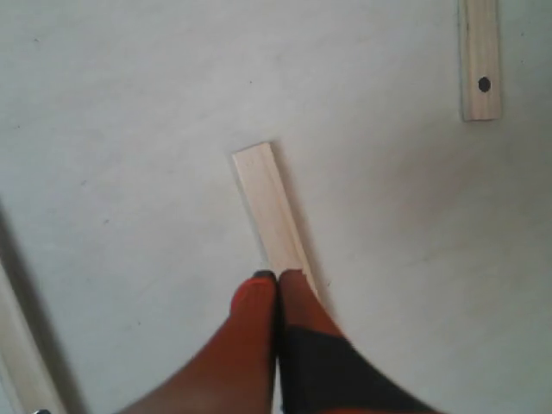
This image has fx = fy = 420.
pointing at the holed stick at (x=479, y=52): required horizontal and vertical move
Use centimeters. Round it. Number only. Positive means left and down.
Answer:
-10, -6
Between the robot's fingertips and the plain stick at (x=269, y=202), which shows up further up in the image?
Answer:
the plain stick at (x=269, y=202)
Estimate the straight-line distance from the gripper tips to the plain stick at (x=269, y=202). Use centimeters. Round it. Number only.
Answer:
8
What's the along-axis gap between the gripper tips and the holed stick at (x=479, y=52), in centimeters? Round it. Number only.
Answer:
12
